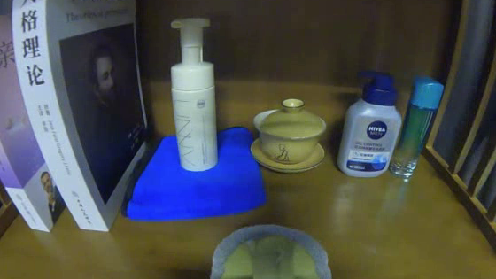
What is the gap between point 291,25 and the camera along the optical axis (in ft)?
1.07

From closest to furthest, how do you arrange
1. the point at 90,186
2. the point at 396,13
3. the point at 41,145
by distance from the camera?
1. the point at 41,145
2. the point at 90,186
3. the point at 396,13

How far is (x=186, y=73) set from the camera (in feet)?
0.86

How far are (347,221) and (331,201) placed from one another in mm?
33

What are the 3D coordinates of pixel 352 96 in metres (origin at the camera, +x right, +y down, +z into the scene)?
(0.137, -0.069, 0.366)

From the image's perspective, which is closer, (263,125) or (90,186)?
(90,186)

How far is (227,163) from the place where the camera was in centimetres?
30.8

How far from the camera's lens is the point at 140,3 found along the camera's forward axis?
31.2cm

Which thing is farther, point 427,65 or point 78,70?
point 427,65

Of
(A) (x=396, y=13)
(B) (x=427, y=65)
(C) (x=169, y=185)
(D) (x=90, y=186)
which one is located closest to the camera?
(D) (x=90, y=186)

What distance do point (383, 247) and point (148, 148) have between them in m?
0.30

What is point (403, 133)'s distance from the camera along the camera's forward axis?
30.3 centimetres

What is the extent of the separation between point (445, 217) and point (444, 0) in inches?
12.68

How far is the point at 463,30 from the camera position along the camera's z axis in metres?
0.27

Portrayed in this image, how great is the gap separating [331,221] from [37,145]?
0.30 metres

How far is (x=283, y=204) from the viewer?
0.28 m

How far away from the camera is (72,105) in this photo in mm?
193

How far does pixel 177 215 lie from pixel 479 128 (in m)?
0.35

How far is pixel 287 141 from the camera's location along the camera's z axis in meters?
0.30

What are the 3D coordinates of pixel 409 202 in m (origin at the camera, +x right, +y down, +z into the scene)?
(0.176, 0.075, 0.275)

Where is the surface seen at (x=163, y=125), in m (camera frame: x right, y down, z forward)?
(-0.117, -0.023, 0.391)

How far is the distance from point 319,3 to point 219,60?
0.15 meters

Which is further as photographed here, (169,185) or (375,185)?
(375,185)
